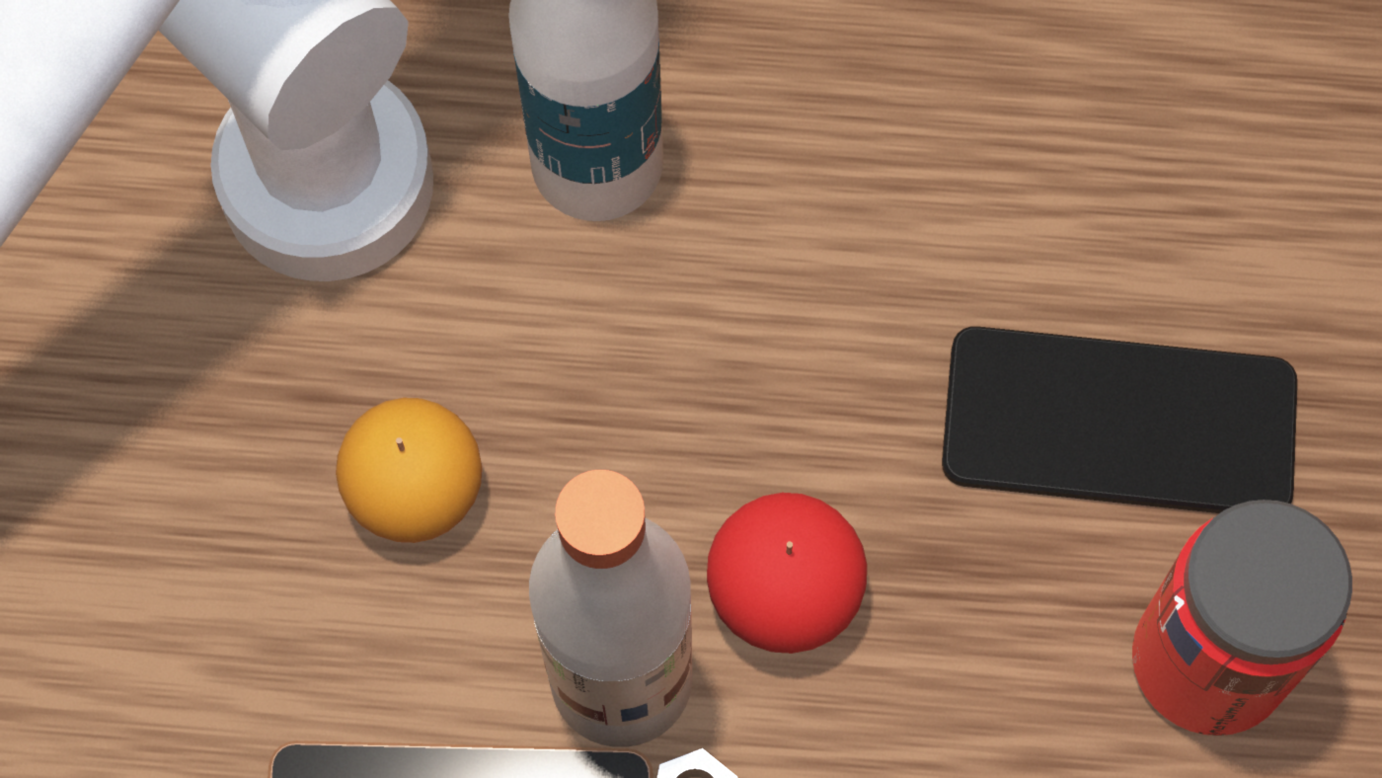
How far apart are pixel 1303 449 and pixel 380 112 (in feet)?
1.408

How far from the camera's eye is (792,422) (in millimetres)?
1128

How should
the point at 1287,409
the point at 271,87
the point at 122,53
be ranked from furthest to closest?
the point at 1287,409
the point at 271,87
the point at 122,53

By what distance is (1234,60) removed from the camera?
1.187 meters

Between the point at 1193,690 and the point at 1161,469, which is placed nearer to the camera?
the point at 1193,690

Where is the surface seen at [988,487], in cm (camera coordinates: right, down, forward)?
(12.8, 4.2, 111.3)

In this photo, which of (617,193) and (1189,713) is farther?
(617,193)

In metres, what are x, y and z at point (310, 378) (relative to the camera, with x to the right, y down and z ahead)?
(-0.167, -0.005, 1.136)

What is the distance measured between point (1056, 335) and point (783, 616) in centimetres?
19.1

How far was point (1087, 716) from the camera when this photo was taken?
1.082 meters

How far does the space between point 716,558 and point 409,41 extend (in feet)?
0.984

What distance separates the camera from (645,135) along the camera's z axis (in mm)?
1104

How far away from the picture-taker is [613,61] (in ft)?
3.372

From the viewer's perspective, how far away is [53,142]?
91.4cm

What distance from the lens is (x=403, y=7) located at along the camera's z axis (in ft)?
3.934

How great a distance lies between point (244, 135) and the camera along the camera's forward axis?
1086 mm

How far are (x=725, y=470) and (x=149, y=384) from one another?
255 millimetres

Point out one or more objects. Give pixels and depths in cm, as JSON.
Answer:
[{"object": "bottle", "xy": [613, 614], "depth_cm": 92.4}]
